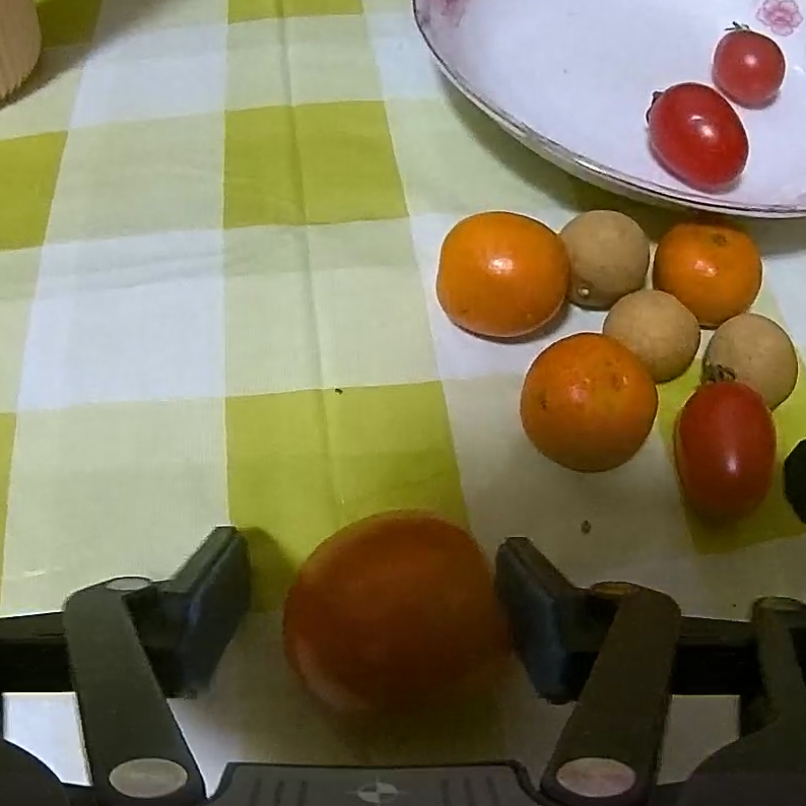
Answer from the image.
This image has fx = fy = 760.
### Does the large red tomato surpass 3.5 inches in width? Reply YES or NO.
NO

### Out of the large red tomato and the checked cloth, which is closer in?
The large red tomato

